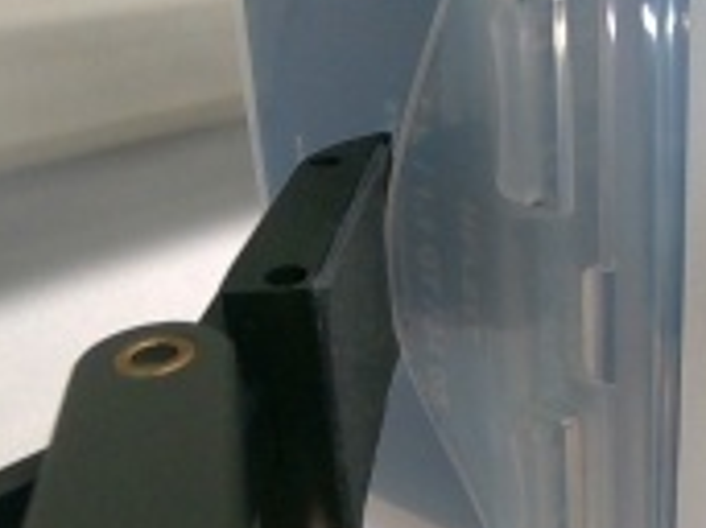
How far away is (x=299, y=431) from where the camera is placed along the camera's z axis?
0.08 metres

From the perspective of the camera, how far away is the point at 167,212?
0.31 m

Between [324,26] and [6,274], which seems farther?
[6,274]

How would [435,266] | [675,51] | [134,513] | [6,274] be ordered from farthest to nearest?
[6,274]
[435,266]
[675,51]
[134,513]

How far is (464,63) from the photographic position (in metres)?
0.10

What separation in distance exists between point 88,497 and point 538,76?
0.06 meters

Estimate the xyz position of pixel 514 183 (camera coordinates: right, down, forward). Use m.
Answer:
(0.018, -0.009, 0.101)

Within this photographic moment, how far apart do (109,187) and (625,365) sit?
0.758 ft

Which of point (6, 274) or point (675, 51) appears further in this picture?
point (6, 274)

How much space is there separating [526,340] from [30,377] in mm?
181

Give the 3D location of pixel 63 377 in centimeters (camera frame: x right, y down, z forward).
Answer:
(-7.5, 3.0, 26.0)

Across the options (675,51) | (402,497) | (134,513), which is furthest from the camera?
(402,497)

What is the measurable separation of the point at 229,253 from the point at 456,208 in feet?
0.67

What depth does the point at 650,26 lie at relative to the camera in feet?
0.29

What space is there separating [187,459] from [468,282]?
54 mm

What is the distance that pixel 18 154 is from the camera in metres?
0.29

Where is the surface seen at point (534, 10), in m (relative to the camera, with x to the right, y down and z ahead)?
(0.019, -0.027, 0.093)

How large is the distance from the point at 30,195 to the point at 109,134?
0.03 metres

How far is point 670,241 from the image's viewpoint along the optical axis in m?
0.09

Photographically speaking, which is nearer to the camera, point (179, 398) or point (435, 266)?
point (179, 398)

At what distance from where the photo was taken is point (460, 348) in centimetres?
12.0

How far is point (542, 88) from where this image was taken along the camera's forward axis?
3.72 inches

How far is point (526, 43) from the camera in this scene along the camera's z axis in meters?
0.09
